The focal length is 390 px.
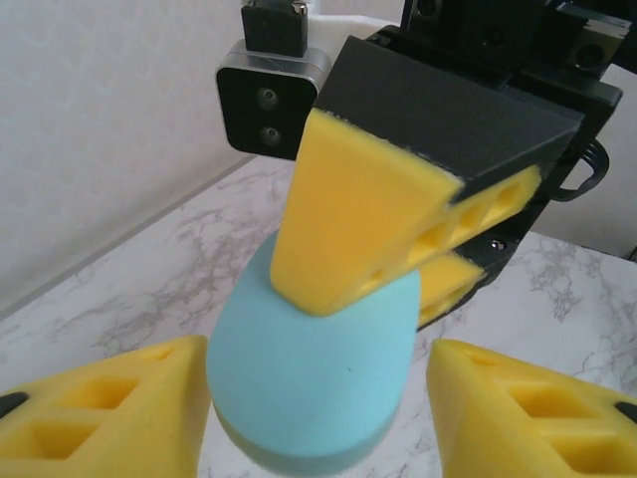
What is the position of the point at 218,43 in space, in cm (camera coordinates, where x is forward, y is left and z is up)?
(68.5, 17.1, 34.5)

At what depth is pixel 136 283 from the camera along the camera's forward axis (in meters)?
0.537

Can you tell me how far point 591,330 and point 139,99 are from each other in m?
0.701

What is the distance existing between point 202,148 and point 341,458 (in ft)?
2.423

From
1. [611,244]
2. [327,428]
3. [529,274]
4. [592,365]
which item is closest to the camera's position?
[327,428]

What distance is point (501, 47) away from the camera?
98mm

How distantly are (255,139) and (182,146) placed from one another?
1.927 feet

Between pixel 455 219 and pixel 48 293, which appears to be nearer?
pixel 455 219

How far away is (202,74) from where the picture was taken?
2.230ft

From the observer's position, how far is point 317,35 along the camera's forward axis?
14.6cm

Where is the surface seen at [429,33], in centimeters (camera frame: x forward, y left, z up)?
(10.9, -3.2, 5.8)

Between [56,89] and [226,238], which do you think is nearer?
[56,89]

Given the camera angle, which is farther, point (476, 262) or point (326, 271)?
point (476, 262)

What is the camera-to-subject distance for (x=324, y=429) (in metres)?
0.070

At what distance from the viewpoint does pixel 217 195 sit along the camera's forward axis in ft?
2.338

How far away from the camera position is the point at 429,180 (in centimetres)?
6.3

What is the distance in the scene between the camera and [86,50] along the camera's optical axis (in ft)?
1.622

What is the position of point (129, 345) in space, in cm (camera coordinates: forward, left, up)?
(45.8, 21.9, -12.6)

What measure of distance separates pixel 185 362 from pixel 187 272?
1.651 ft

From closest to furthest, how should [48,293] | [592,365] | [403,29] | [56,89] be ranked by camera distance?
1. [403,29]
2. [592,365]
3. [56,89]
4. [48,293]

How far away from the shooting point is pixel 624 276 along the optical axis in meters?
0.560

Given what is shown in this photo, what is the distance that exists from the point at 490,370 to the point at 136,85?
2.084ft

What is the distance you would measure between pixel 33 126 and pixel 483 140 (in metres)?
0.563
